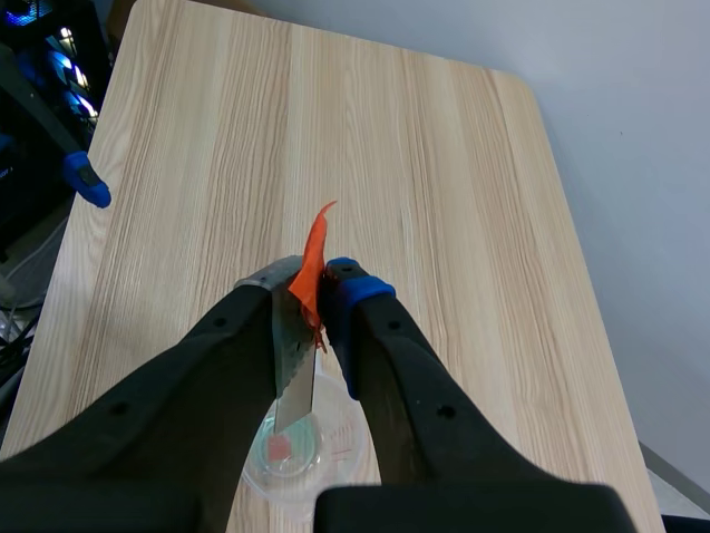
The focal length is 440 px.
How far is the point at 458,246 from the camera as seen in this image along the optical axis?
53.5 cm

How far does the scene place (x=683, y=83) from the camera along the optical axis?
0.611 metres

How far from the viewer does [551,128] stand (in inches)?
30.07

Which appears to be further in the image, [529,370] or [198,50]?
[198,50]

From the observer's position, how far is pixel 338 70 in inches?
24.16

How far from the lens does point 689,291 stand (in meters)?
0.814

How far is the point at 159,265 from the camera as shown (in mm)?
429

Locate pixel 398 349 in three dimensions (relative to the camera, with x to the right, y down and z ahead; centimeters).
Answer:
(0.8, 1.5, 8.1)

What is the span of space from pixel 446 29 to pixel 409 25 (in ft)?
0.235

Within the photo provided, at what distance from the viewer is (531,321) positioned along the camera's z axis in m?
0.513

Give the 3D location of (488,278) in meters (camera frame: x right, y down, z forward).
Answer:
(0.162, 0.014, 0.525)

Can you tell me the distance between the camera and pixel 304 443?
0.387 metres

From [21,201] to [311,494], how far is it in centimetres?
105.2

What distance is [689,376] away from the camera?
950 mm

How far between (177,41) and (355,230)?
34.3cm

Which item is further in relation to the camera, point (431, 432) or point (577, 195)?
point (577, 195)

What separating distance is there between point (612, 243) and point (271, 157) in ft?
2.279

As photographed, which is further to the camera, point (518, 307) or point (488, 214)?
point (488, 214)

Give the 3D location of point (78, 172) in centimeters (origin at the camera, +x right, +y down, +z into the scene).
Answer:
(-14.9, -5.1, 23.5)

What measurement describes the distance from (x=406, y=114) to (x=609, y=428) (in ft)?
1.538

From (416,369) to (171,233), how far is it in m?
0.424

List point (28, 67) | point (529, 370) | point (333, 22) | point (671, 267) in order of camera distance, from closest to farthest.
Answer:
point (529, 370) < point (671, 267) < point (333, 22) < point (28, 67)

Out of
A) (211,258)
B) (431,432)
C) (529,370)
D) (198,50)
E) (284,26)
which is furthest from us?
(284,26)
